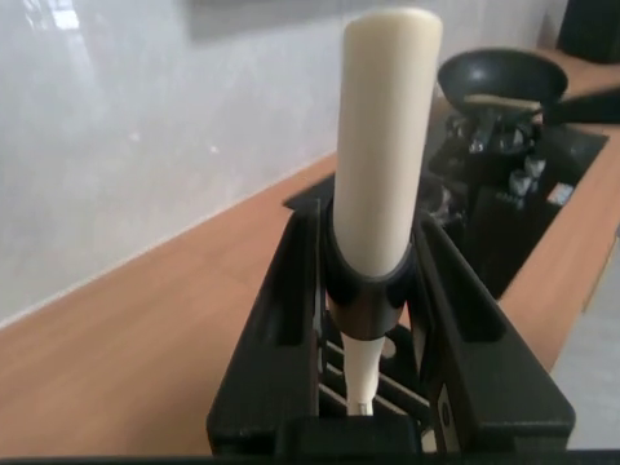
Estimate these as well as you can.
Along the viewing direction, how far away is the spot at pixel x=0, y=63 (m)?
The camera is 0.493 m from the spot at pixel x=0, y=63.
How much distance separates the camera from the spot at pixel x=587, y=44 (m)?
I'd say 1.519 m.
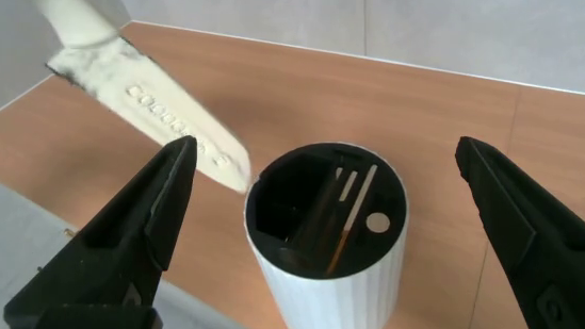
Along the viewing direction, how far away is the spot at pixel x=578, y=206 (m)?
The camera is 0.484 m from the spot at pixel x=578, y=206.
How much distance separates the camera from the spot at pixel x=452, y=230 (m)?
I'd say 0.491 m.
